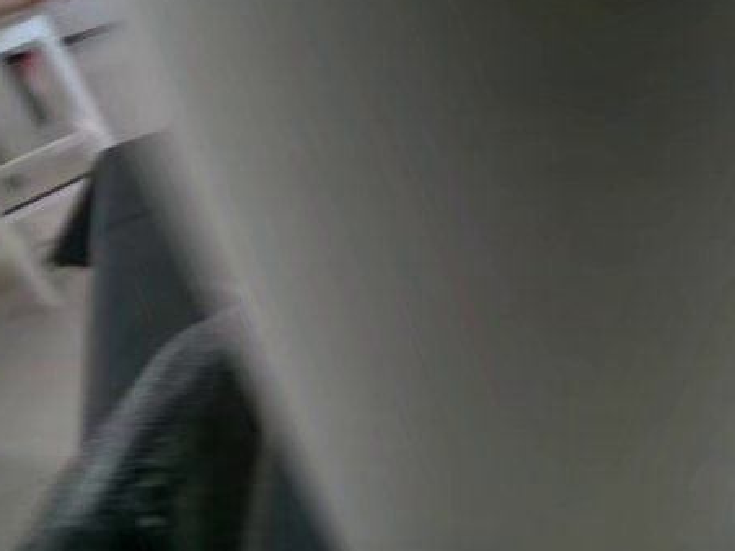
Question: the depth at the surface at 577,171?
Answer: 0.049m

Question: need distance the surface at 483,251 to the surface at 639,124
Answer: 0.015m

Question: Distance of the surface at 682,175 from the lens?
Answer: 0.050m

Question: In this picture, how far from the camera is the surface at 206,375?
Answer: 0.073m

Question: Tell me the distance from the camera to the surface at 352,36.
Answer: 0.048m

